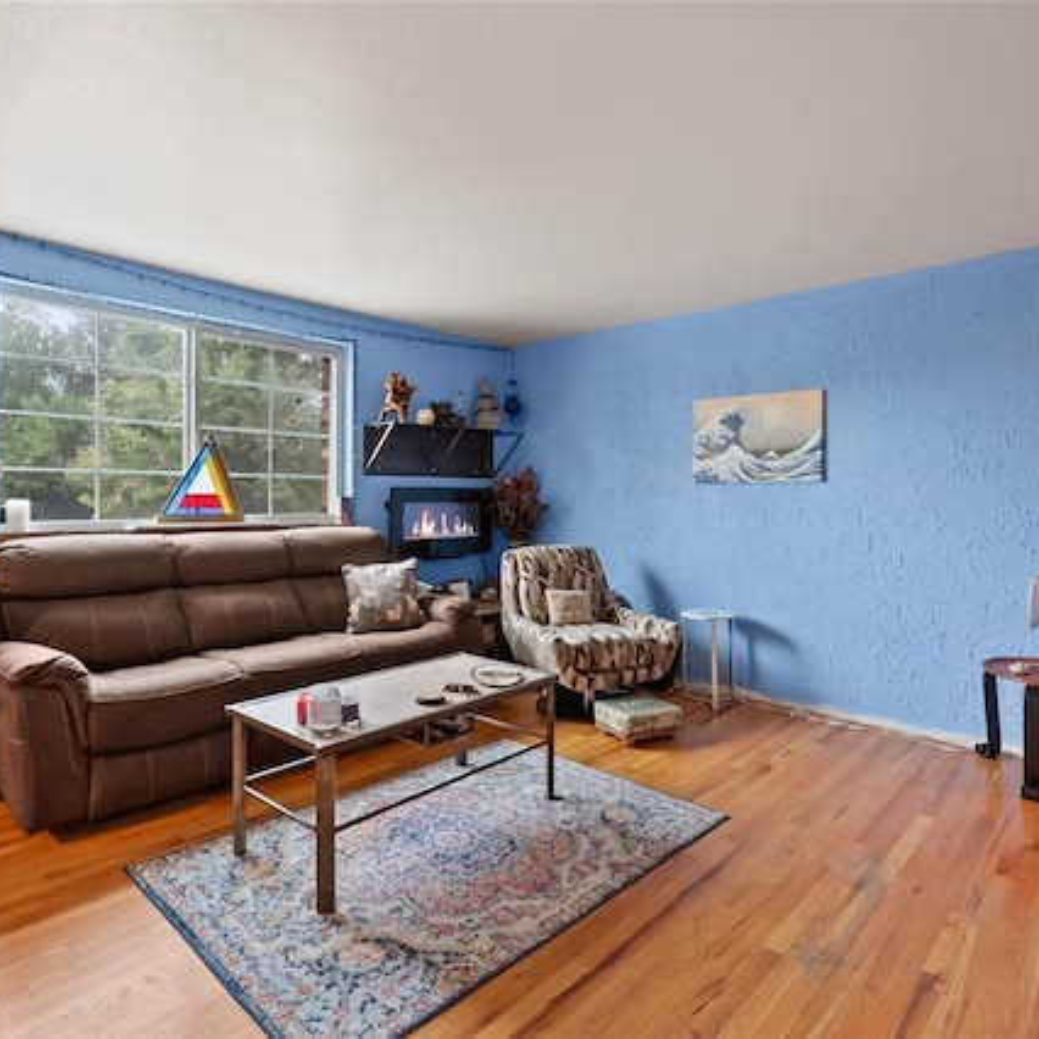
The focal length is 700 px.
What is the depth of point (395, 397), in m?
4.559
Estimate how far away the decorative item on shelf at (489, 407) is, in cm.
518.8
